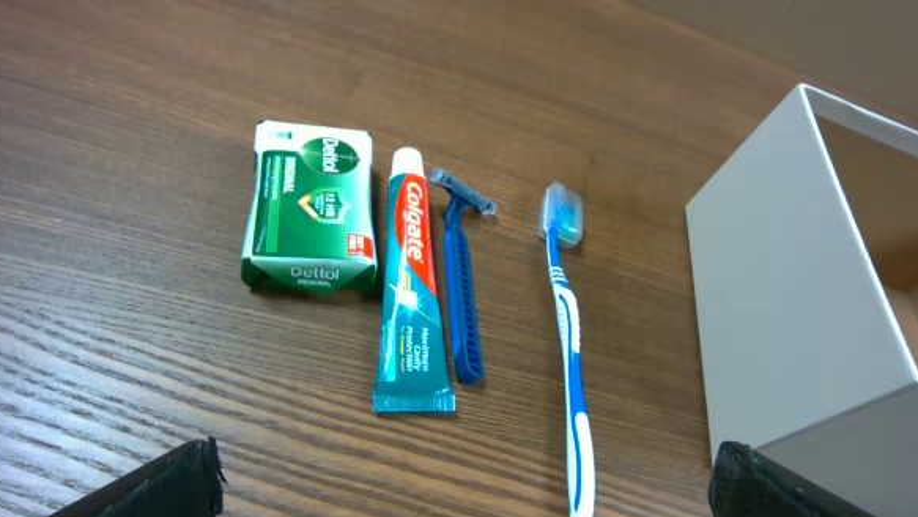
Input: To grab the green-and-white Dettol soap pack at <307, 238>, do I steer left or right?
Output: Aligning the TCP with the green-and-white Dettol soap pack at <307, 238> requires a shift to the left.
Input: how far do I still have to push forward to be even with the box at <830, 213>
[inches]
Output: Looking down the gripper's axis, the fingertips are behind the box at <830, 213> by 5.4 in.
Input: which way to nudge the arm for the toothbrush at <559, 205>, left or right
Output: In the photo, the toothbrush at <559, 205> is found to the right of the gripper.
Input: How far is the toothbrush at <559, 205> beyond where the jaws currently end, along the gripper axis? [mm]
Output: Along where the gripper points, the separation between its tips and the toothbrush at <559, 205> is 217 mm.
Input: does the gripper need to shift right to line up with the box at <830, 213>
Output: yes
